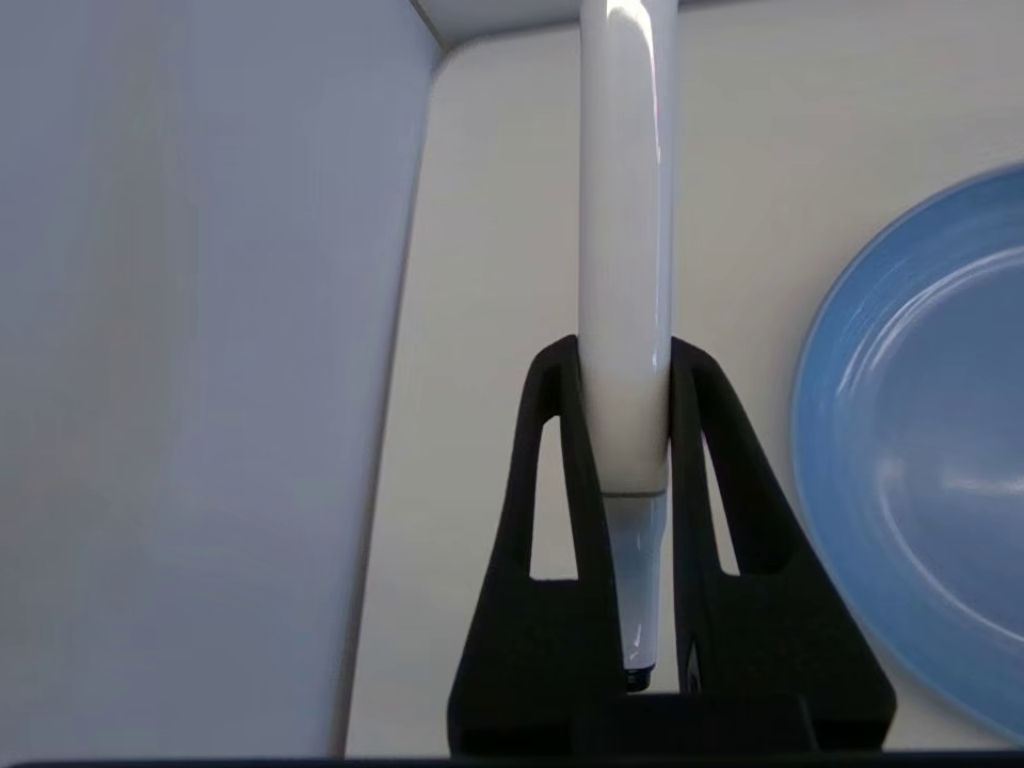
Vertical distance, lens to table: 29.1 centimeters
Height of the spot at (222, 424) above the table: 9.2 centimeters
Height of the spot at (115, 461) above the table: 12.9 centimeters
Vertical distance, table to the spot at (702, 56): 0.0 centimeters
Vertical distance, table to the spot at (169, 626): 9.7 centimeters
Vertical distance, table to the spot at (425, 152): 0.0 centimeters
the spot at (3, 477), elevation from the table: 15.8 centimeters
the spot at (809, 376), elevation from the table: 3.0 centimeters
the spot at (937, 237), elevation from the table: 2.1 centimeters
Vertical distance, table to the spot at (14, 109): 18.2 centimeters
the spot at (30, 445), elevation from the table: 15.4 centimeters
